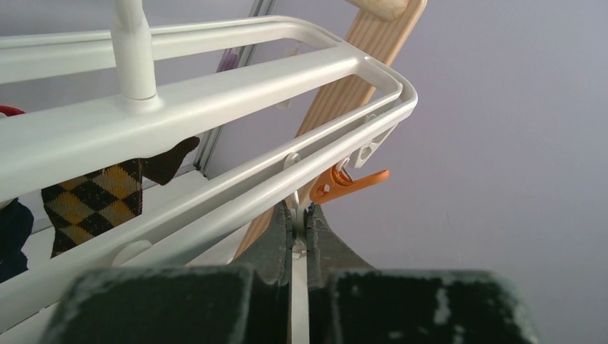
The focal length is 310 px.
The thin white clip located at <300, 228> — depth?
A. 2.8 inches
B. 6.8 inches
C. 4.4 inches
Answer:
C
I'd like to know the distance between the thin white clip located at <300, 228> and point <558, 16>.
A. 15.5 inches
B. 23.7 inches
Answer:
B
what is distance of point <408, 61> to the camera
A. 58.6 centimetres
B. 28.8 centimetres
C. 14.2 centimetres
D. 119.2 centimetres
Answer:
A
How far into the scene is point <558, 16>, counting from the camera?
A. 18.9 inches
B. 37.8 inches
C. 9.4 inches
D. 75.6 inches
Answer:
A
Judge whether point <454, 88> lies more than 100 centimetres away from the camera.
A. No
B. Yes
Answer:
A
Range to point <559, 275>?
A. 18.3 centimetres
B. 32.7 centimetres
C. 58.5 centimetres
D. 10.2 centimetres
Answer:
C
